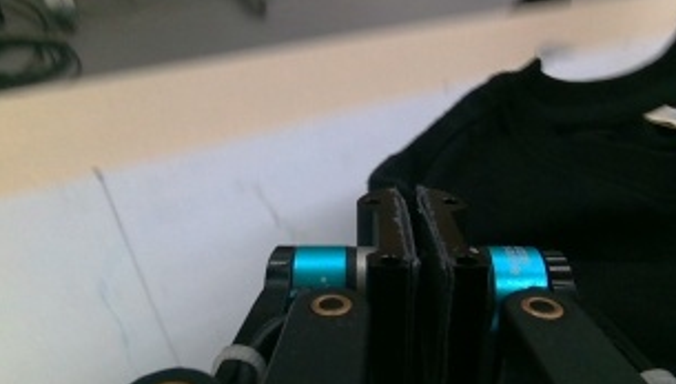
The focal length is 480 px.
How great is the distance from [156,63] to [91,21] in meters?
0.27

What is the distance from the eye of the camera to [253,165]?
22.5 centimetres

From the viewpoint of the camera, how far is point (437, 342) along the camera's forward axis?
0.08 meters

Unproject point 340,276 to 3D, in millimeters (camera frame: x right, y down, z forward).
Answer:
(0, 14, 78)

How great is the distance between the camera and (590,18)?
424 mm

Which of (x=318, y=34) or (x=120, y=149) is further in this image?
(x=318, y=34)

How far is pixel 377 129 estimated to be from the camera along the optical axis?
0.842ft

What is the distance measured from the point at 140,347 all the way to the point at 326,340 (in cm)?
12.3

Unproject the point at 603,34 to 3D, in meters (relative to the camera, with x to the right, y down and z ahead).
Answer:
(0.225, -0.133, 0.398)

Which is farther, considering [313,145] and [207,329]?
[313,145]

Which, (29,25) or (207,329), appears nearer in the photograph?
(207,329)

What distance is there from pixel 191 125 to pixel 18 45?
1.34 m

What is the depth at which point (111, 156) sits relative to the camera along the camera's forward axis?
216 mm

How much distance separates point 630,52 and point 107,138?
380mm

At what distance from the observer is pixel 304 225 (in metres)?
0.21

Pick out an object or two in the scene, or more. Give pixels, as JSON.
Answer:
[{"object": "T-shirt", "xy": [666, 196]}, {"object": "white neck label", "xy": [674, 114]}]

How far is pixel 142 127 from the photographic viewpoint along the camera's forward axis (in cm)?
23.3

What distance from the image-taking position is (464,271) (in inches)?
2.87
